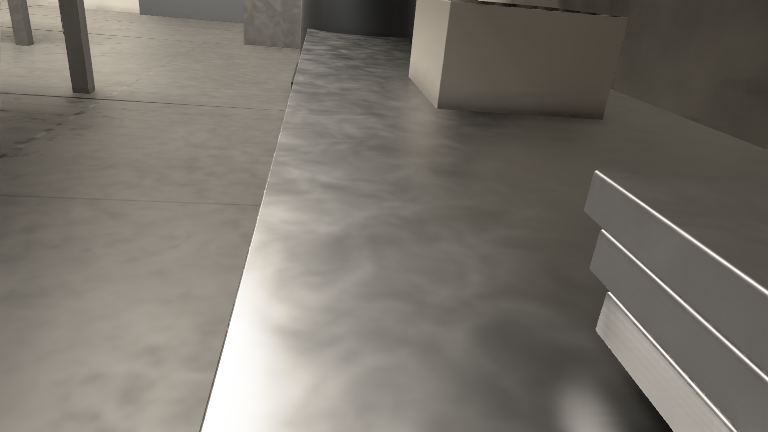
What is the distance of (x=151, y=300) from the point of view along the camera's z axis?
27.84 inches

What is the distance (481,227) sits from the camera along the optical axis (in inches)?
16.80

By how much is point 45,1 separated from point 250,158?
4265 mm

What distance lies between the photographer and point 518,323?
0.306 meters

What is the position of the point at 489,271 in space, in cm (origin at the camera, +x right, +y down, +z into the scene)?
(7.2, 3.8, 36.1)

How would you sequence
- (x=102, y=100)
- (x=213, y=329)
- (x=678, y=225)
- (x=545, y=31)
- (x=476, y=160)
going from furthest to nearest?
(x=102, y=100) → (x=545, y=31) → (x=213, y=329) → (x=476, y=160) → (x=678, y=225)

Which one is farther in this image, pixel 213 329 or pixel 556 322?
pixel 213 329

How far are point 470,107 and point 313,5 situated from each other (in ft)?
4.023

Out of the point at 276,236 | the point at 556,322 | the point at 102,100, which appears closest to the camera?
the point at 556,322

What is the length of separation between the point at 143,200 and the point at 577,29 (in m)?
0.815

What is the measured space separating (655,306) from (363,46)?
1419 millimetres

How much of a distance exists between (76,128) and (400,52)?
0.882 m

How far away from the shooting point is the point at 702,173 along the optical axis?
62.8cm

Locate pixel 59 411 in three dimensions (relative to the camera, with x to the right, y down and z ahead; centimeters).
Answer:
(-32.1, 19.4, 52.3)

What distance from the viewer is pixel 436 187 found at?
0.503 meters

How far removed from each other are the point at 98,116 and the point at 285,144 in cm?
116.0

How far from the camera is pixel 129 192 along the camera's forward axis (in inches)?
40.43

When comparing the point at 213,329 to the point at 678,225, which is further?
the point at 213,329

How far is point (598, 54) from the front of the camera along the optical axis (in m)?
0.823

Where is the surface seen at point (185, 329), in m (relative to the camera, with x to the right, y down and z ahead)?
(-0.247, 0.141, 0.658)

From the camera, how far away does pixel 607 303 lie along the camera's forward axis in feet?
0.862

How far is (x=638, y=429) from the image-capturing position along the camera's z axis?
0.238 metres

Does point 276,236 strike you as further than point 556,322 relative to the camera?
Yes
